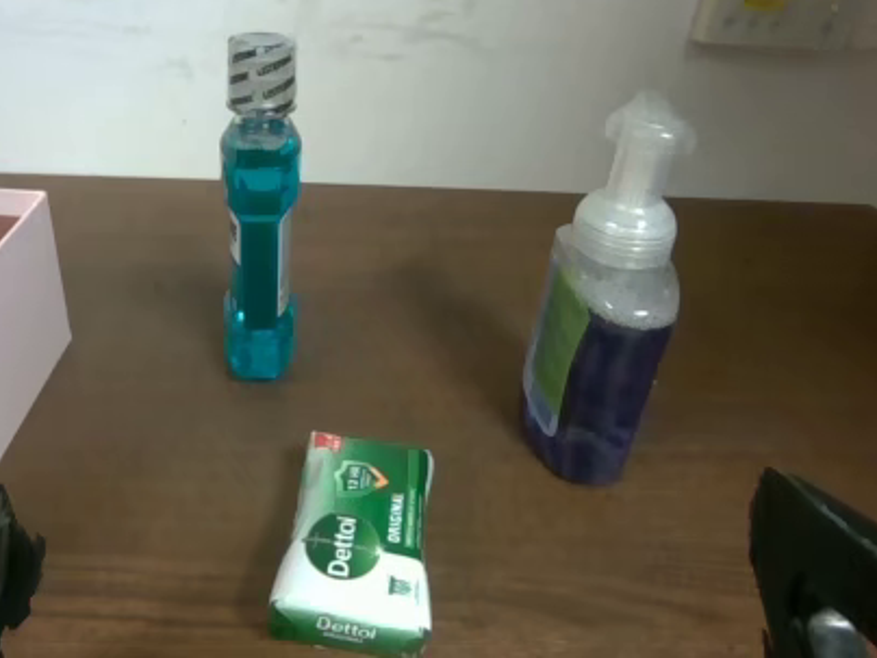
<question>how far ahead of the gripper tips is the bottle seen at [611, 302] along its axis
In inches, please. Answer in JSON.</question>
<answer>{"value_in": 7.5}</answer>
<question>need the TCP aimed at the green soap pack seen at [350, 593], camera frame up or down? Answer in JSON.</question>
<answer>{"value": "down"}</answer>
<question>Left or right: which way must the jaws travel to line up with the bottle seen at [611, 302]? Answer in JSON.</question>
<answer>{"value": "right"}</answer>
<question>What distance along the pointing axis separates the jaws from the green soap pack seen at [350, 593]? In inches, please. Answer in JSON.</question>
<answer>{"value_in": 4.0}</answer>
